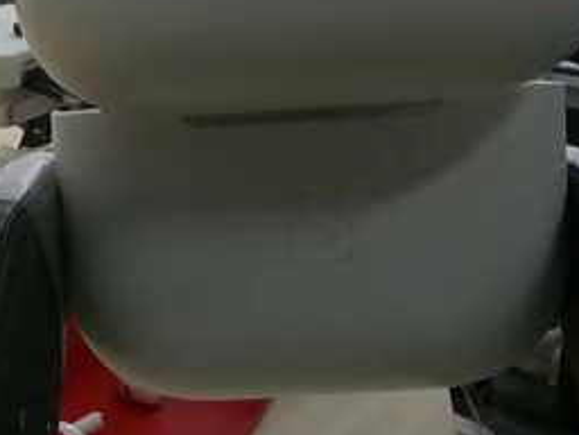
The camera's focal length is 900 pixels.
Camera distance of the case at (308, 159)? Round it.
Depth: 0.09 m.
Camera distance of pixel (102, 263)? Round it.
Depth: 0.09 m.
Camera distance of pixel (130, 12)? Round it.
Depth: 0.07 m.
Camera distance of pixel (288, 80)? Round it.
Depth: 0.08 m.
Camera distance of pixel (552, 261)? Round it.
Depth: 0.09 m.
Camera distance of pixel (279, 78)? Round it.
Depth: 0.08 m.
